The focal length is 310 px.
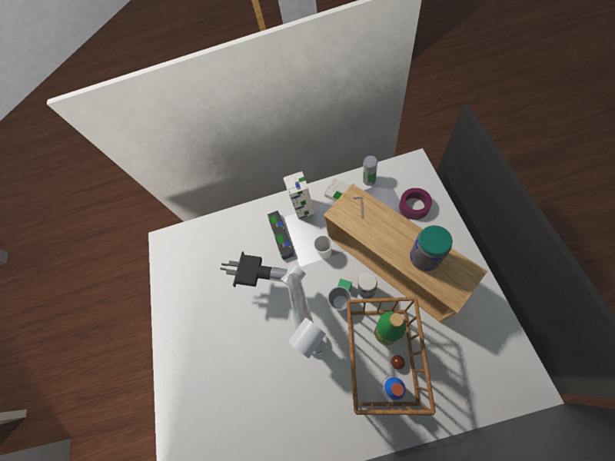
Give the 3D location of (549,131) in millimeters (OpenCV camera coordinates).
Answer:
(1551, -638, 1974)

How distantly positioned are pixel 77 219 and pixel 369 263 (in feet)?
7.268

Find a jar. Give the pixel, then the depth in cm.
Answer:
(430,247), 76.9 cm

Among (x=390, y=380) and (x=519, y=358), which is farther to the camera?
(x=519, y=358)

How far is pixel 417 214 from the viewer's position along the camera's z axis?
3.685 ft

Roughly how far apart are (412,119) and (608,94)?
1.252 m

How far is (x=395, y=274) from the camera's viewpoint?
1.082m

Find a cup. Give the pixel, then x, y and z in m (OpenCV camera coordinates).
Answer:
[339, 298], at (0.112, 0.239, 1.079)

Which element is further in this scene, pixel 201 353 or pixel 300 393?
pixel 201 353

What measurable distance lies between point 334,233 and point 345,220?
196 mm

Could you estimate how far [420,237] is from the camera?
78.4 centimetres

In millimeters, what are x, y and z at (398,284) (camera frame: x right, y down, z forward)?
(316, 188, 1067)

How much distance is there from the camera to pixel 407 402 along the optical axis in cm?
91.9

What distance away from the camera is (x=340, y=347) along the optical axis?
1.017m

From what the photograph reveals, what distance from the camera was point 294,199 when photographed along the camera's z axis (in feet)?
3.602

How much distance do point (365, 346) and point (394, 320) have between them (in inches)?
12.22

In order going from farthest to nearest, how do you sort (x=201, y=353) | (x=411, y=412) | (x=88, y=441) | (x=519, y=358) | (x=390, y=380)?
1. (x=88, y=441)
2. (x=201, y=353)
3. (x=519, y=358)
4. (x=390, y=380)
5. (x=411, y=412)

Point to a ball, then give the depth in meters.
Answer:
(397, 362), 0.936 meters

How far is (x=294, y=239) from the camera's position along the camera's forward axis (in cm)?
120.1

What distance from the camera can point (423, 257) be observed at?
80.2cm
